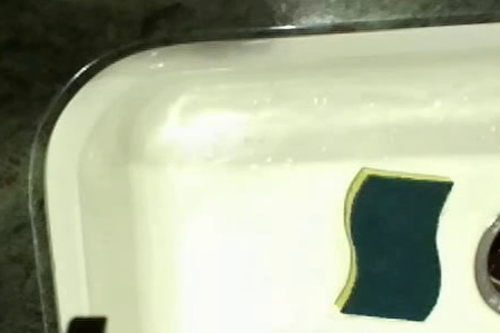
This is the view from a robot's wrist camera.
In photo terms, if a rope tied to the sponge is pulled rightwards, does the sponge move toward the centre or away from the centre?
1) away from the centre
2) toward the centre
1)
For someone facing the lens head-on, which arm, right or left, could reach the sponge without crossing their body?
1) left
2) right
1)
